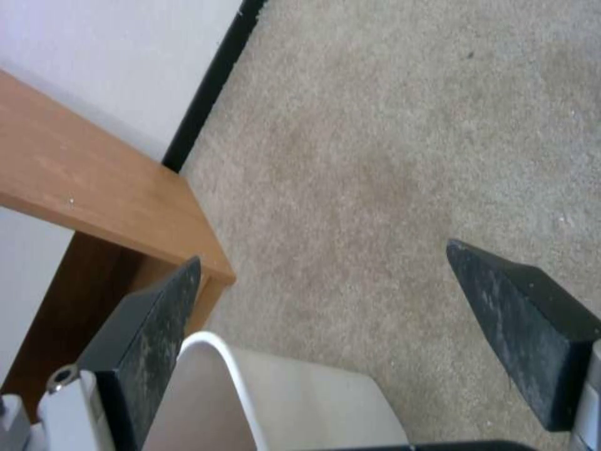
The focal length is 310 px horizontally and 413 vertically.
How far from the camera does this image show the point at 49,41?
586 millimetres

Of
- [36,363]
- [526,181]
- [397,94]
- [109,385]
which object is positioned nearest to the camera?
[109,385]

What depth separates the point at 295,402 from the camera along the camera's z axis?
0.22 m

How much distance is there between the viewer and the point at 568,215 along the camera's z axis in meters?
0.34

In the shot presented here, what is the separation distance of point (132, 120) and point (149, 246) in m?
0.38

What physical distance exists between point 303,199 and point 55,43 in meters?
0.53

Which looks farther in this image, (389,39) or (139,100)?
(139,100)

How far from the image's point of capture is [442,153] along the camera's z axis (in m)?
0.45

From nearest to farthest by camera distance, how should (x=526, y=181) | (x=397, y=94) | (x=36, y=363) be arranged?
(x=526, y=181) → (x=397, y=94) → (x=36, y=363)

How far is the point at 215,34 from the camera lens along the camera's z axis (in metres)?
0.77

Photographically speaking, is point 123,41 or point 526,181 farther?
point 123,41

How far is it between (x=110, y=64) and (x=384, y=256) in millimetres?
646

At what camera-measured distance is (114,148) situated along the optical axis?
2.116 feet

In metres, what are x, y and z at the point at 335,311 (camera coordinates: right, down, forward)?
(0.057, 0.103, 0.484)

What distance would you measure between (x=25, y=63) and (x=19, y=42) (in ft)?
0.09

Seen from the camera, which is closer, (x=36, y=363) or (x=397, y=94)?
(x=397, y=94)

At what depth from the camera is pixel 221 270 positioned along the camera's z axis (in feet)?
1.95

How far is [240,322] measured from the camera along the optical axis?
59.3 cm

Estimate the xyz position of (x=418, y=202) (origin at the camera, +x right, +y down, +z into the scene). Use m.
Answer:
(0.173, -0.025, 0.448)

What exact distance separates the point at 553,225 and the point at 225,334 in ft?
1.75

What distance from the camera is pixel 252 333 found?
571 mm

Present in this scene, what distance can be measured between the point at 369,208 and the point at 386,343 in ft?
0.53

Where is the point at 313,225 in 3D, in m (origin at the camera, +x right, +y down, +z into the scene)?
(0.024, 0.001, 0.553)
